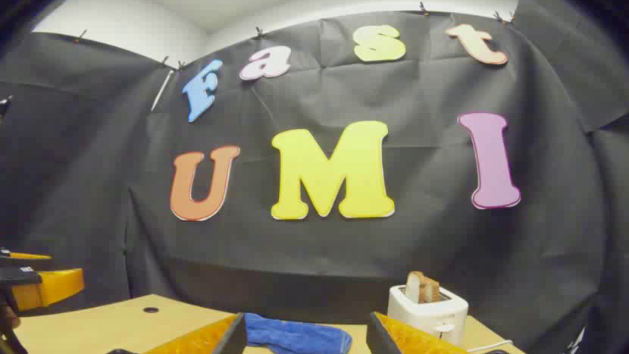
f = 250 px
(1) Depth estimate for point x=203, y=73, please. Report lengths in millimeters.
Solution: Depth: 1121 millimeters.
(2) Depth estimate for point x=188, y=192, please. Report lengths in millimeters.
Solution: Depth: 836 millimeters.
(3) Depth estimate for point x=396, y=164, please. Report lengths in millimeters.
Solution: Depth: 610 millimeters.
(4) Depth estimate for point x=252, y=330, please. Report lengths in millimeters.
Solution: Depth: 479 millimeters.
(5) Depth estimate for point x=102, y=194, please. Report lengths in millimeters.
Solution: Depth: 808 millimeters.
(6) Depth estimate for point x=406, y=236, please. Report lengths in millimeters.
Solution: Depth: 545 millimeters.
